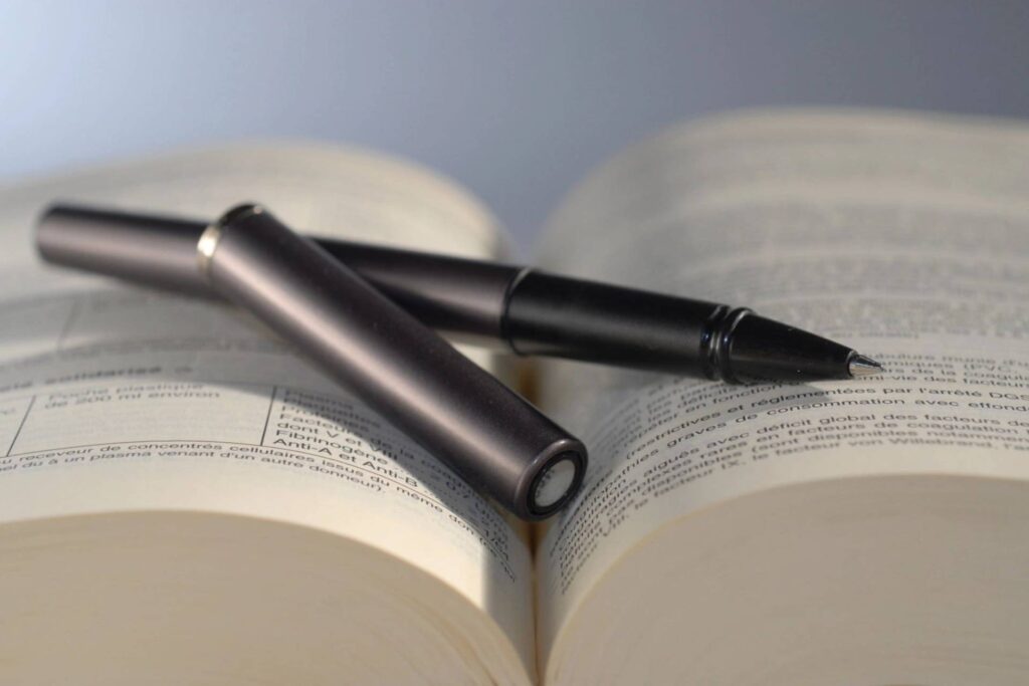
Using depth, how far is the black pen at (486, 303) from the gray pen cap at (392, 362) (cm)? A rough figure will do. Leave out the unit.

2

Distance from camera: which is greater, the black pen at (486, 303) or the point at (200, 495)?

black pen at (486, 303)

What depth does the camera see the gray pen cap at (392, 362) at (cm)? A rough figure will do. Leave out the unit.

24

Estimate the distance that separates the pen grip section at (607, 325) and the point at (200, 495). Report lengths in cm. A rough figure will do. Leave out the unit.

6

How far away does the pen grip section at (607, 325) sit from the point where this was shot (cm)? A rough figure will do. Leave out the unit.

24

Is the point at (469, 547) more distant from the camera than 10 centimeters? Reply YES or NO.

YES

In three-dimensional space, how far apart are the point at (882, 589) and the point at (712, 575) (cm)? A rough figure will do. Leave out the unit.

2

